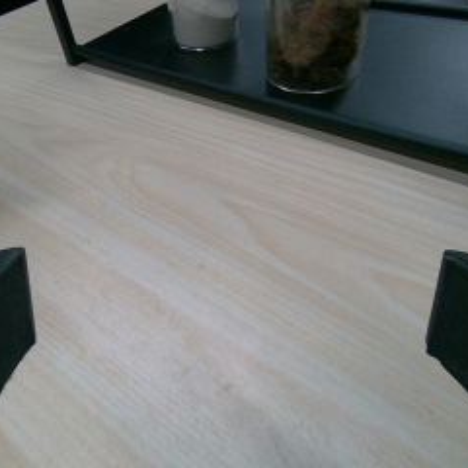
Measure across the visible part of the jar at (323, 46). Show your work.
Real size ≈ 5.9 cm
Edges: (268, 46), (359, 46)
Size in the image = 359 - 268 = 91 px
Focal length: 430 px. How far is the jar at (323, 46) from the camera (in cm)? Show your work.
Distance from the camera = focal length × real size / size in the image = 430 × 5.9 / 91 = 27.9 cm
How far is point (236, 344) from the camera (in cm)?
17.4
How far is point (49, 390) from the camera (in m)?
0.17
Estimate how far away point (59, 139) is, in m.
0.30
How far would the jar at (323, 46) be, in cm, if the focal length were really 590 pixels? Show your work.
Distance from the camera = focal length × real size / size in the image = 590 × 5.9 / 91 = 38.3 cm
